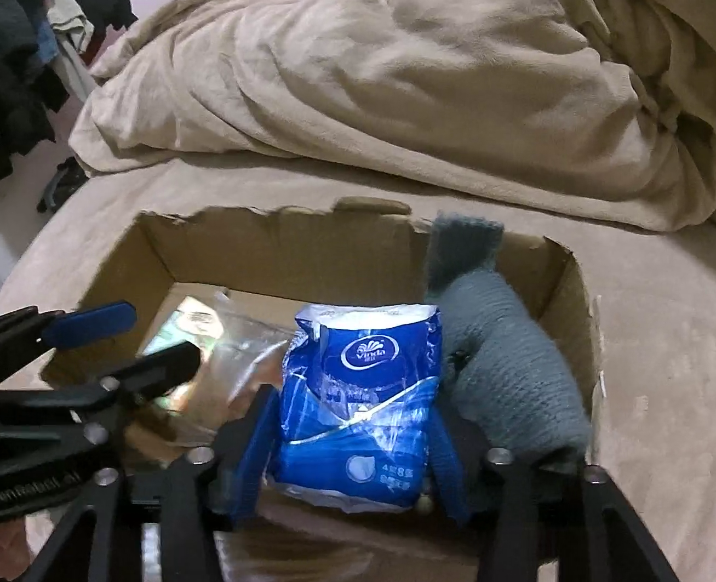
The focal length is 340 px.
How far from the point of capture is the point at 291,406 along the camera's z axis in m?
0.103

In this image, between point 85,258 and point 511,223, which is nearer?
point 511,223

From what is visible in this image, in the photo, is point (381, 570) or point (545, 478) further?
point (381, 570)

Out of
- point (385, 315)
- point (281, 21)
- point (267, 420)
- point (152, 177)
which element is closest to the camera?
point (267, 420)

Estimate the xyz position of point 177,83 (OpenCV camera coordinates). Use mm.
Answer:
(-206, -244, 296)

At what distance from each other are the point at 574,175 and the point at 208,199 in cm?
33.3

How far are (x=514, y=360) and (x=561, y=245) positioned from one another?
6.4cm

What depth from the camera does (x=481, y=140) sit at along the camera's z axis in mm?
222

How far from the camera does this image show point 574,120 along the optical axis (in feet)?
0.592

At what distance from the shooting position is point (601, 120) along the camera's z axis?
174mm

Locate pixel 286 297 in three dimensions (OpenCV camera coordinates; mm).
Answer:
(-44, 4, 205)

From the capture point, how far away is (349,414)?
0.097 meters

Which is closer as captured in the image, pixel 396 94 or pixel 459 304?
pixel 459 304

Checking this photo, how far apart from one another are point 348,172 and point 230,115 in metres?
0.141

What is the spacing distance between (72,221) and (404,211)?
514mm

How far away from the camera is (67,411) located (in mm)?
72

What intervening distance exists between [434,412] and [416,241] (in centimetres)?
7.9

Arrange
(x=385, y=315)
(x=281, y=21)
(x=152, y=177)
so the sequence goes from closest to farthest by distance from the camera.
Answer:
(x=385, y=315)
(x=281, y=21)
(x=152, y=177)

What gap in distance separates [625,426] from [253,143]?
15.12 inches

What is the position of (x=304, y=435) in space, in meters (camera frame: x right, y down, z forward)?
(-0.016, 0.044, 0.095)

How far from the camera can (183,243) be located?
19.4 cm

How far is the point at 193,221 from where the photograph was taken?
7.07 inches

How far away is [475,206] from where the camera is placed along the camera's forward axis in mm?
246
